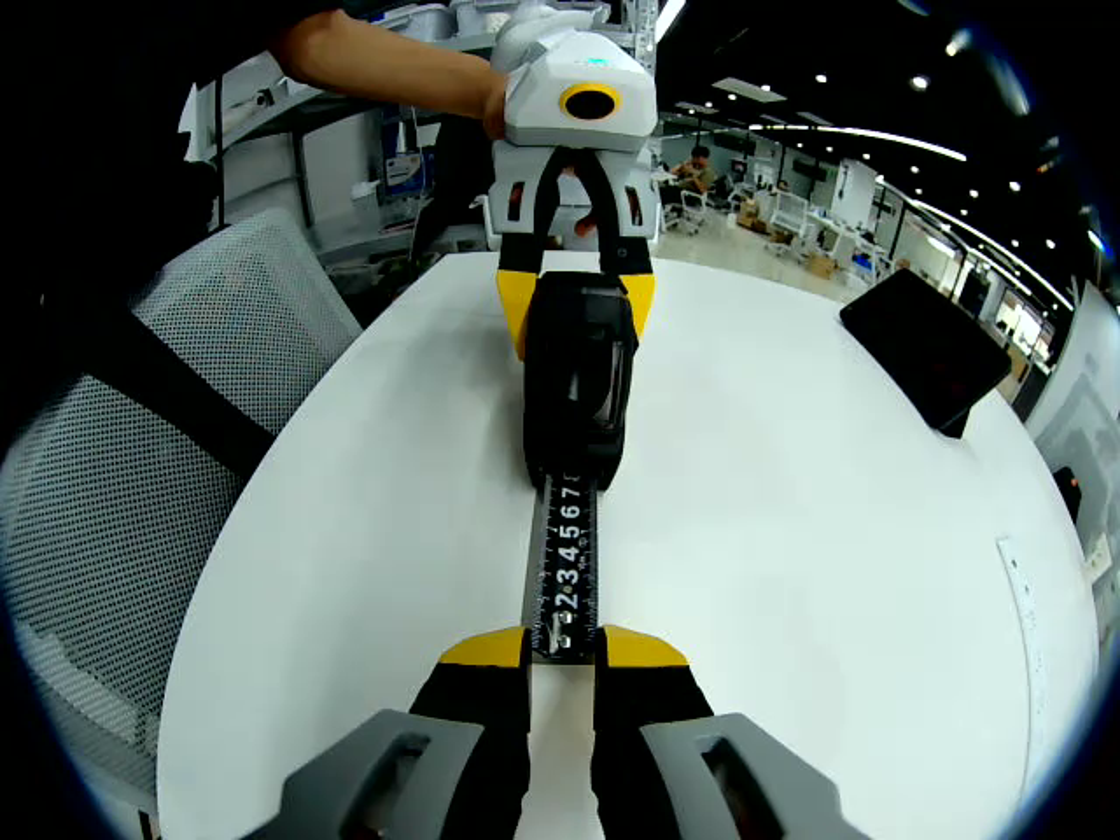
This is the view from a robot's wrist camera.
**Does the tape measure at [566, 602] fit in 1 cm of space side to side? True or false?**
False.

